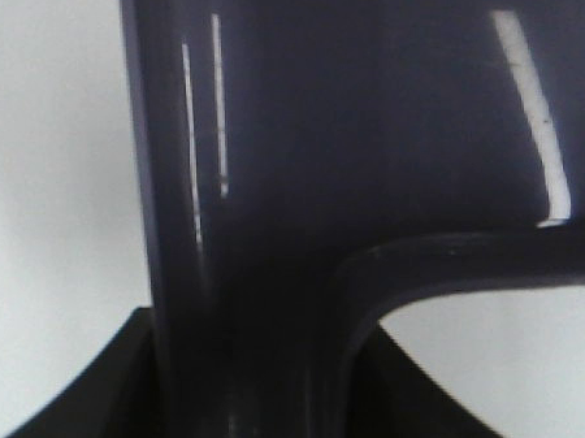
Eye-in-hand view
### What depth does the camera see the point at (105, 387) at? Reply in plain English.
The point at (105, 387) lies at roughly 0.087 m from the camera.

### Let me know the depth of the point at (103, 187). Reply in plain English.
The point at (103, 187) sits 0.164 m from the camera.

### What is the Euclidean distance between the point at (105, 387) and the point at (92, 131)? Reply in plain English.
The straight-line distance between the point at (105, 387) and the point at (92, 131) is 0.088 m.

